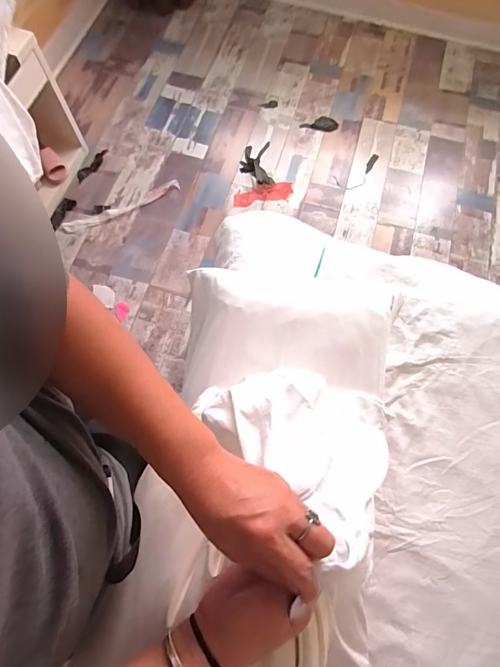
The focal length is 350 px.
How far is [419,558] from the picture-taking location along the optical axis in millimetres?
670

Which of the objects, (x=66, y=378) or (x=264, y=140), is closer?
(x=66, y=378)

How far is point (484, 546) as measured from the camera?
2.196 feet

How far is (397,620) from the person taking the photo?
2.090ft

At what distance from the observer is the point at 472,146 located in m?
1.687

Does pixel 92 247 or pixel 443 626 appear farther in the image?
pixel 92 247

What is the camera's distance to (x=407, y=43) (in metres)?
1.925

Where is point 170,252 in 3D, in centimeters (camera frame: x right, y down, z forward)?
(-33.1, -33.3, 149.9)

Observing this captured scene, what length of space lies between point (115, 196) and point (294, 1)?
160.6 cm

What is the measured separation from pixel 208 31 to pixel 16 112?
5.188 feet

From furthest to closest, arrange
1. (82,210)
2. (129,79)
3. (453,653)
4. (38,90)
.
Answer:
1. (129,79)
2. (82,210)
3. (38,90)
4. (453,653)

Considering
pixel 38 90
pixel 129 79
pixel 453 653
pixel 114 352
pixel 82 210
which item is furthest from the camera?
pixel 129 79

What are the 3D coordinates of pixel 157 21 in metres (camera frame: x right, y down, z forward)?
(-0.534, -1.810, 2.138)

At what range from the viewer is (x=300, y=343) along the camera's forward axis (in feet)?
2.115

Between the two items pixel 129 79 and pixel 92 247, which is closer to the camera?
pixel 92 247

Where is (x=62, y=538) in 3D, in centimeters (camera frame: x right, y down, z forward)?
(-13.5, 14.8, 25.5)

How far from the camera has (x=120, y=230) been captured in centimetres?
153.7

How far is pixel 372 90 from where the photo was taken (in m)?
1.846

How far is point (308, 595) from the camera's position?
272 mm

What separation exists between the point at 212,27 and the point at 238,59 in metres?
0.320

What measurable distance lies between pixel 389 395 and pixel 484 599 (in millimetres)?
411

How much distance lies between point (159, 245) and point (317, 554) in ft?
4.556

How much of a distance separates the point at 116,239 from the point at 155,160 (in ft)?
1.501
